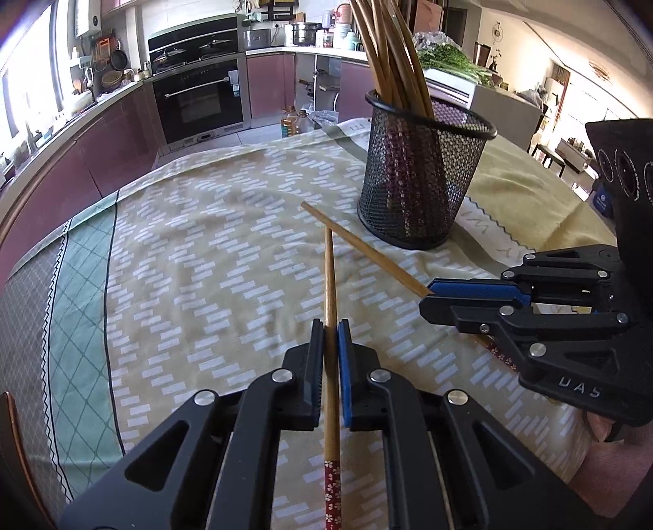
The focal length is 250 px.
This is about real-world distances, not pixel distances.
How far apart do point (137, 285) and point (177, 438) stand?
0.141m

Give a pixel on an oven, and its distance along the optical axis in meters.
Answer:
(200, 97), 1.588 meters

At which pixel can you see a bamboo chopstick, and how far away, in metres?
(330, 277), 0.143 metres

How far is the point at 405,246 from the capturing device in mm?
178

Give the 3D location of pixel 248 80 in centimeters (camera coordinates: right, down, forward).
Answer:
(-69.3, -158.6, 166.1)

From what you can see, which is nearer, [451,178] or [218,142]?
[451,178]

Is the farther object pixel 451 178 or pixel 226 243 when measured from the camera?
pixel 226 243

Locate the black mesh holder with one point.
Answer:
(420, 179)

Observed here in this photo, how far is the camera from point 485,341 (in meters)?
0.125

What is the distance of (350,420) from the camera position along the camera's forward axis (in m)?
0.067

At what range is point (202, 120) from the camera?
1.764 m

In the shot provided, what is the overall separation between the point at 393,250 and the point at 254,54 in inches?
90.07

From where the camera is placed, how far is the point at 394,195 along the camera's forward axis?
0.156m

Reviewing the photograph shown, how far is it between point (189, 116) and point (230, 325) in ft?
7.639

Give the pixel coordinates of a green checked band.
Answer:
[78, 325]

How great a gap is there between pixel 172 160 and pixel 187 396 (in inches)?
89.13

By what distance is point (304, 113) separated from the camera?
1477 mm

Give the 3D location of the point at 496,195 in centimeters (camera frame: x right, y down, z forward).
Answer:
(19.6, -7.9, 23.9)

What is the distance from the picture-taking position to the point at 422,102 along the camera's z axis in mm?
150

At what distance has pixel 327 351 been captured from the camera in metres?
0.108

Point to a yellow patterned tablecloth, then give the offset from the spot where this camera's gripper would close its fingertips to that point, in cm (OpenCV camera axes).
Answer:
(204, 252), offset (-9.1, -4.3, 3.8)

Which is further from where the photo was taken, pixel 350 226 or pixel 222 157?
pixel 222 157
